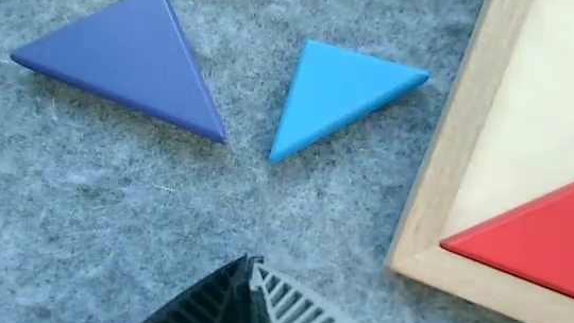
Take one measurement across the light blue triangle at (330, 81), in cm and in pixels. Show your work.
Real size ~ 2.4 cm
Edges: (309, 40), (351, 121)
Size in pixels = sqrt((351 - 309)**2 + (121 - 40)**2) = 91 px
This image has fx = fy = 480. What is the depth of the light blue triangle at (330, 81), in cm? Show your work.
Distance from the camera = focal length * real size / size in pixels = 480 * 2.4 / 91 = 12.7 cm
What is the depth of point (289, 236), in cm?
13.3
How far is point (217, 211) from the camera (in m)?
0.135
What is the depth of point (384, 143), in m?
0.133
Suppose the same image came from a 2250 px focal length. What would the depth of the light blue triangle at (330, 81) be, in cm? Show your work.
Distance from the camera = focal length * real size / size in pixels = 2250 * 2.4 / 91 = 59.3 cm
